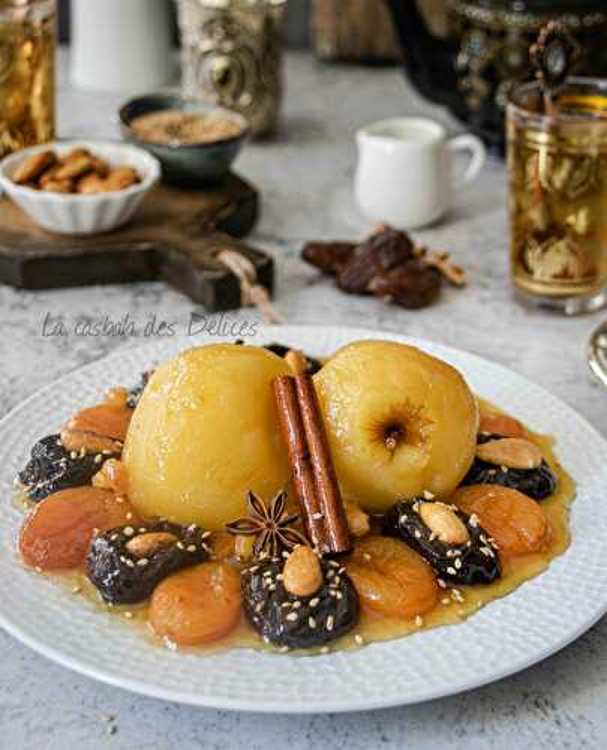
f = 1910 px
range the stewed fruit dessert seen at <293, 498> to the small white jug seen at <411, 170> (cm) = 41
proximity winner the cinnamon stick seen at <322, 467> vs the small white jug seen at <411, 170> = cinnamon stick
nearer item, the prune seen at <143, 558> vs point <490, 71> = prune seen at <143, 558>
